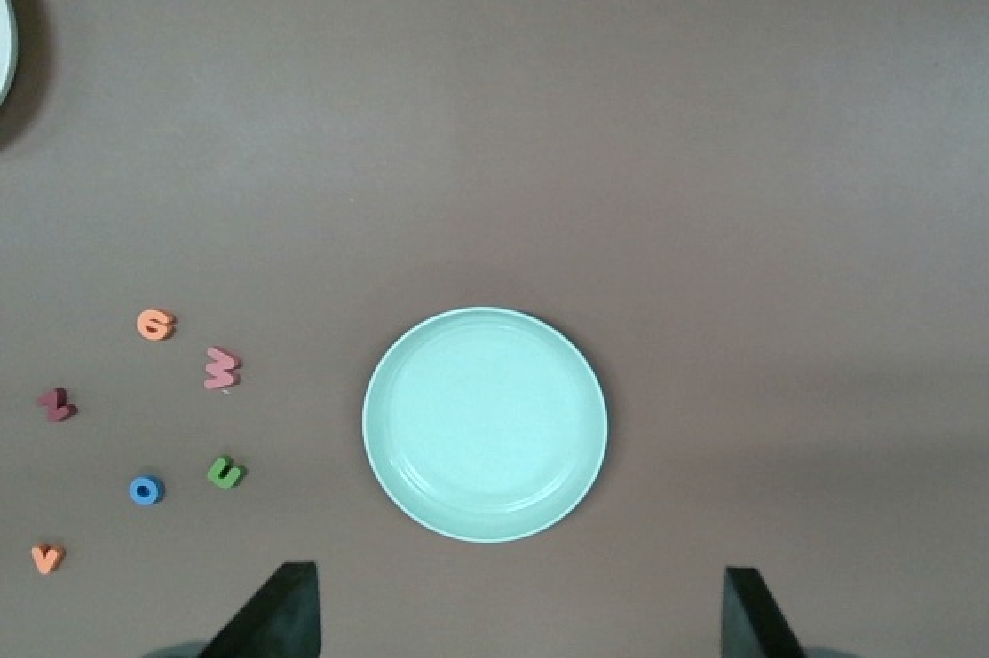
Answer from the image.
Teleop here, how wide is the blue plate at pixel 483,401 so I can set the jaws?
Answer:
19.8 cm, roughly.
